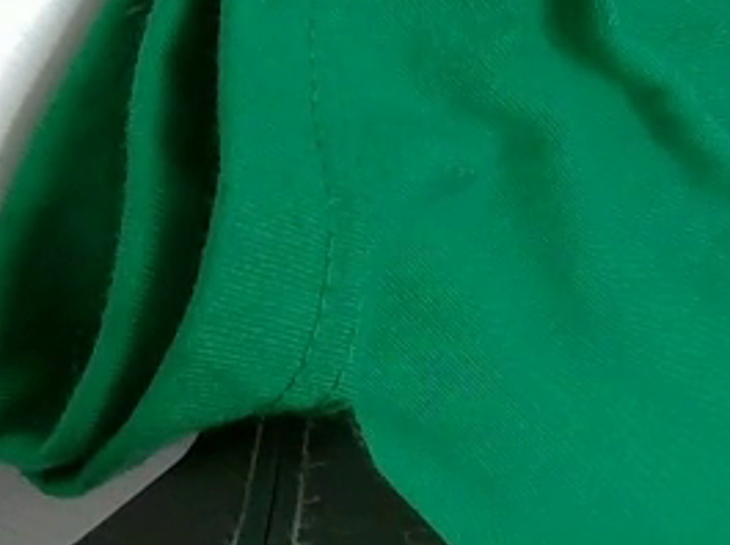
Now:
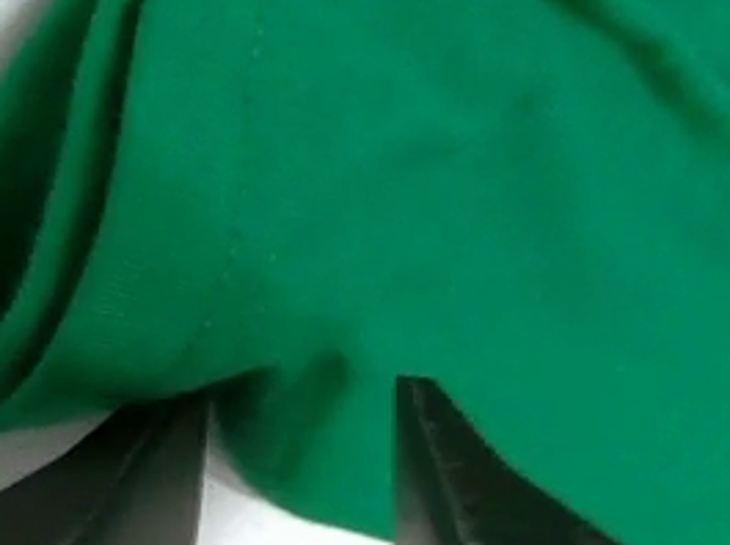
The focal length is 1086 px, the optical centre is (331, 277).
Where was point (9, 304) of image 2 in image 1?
moved
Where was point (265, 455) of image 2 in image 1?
out of view
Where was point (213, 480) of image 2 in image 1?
out of view
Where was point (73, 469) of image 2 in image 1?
on the gripper
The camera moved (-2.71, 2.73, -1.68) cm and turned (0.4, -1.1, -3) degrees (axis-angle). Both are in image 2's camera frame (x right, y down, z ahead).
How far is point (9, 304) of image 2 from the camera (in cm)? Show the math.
Same point in image 1: it moved, so can't triangulate
Depth by eye ≈ 12.4 cm
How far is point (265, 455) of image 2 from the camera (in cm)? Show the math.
Same point in image 1: out of view, so can't triangulate
Depth by eye ≈ 16.3 cm
